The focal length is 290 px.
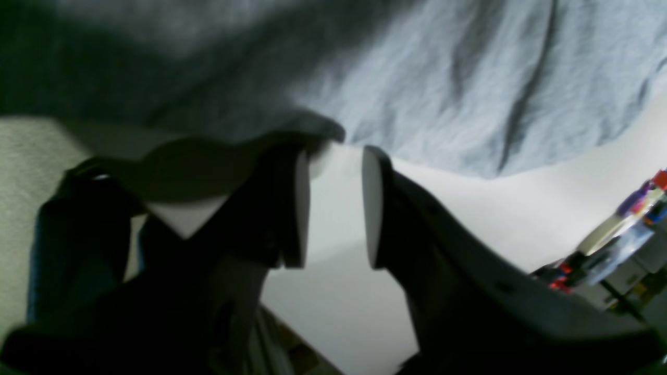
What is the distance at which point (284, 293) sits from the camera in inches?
6.89

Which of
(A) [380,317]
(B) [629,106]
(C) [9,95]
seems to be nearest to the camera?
(C) [9,95]

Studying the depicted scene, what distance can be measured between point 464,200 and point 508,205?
0.078 metres

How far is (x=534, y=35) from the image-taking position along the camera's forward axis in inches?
4.91

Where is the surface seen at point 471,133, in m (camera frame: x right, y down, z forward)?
(0.074, -0.029, 0.153)

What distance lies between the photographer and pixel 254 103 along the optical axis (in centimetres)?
8.6

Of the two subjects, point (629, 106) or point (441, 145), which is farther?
point (629, 106)

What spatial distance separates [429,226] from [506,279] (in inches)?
0.82

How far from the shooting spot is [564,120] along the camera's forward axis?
180 millimetres

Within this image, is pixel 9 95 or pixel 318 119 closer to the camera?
pixel 9 95

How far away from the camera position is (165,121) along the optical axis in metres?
0.080

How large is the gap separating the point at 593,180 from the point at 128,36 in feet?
1.434

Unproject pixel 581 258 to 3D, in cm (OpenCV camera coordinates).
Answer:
(51.6, 14.6, 58.9)

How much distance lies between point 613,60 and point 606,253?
2.004 feet

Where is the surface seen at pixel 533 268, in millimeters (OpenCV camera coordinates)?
(357, 144, 509)

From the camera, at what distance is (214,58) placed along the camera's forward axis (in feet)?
0.248

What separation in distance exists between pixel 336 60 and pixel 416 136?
2.35 inches

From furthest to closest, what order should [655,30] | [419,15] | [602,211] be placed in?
[602,211]
[655,30]
[419,15]

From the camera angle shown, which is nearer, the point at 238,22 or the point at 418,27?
the point at 238,22

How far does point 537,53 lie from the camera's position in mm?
134

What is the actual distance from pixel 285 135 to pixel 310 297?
5.32 inches

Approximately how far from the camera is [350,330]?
0.933ft

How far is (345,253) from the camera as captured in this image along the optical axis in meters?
0.179
